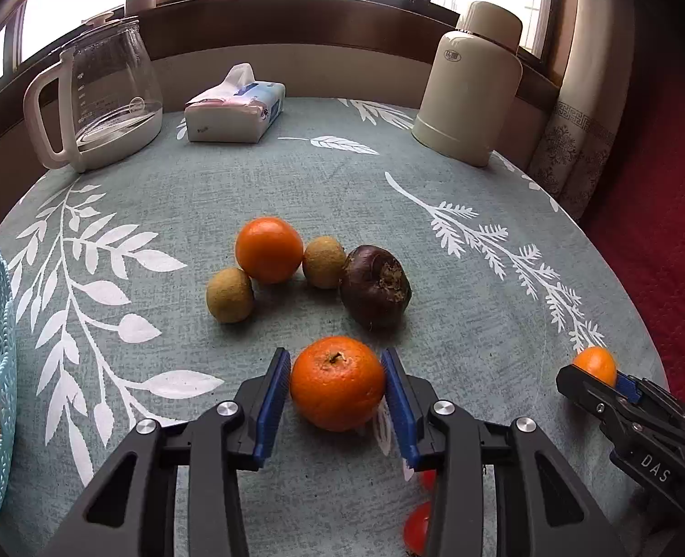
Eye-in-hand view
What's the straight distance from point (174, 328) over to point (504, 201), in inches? 13.3
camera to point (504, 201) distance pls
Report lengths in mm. 280
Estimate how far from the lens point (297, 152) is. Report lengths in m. 0.259
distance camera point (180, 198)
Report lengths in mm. 193
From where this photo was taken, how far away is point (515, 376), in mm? 140
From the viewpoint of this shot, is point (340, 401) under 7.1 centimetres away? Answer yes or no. No
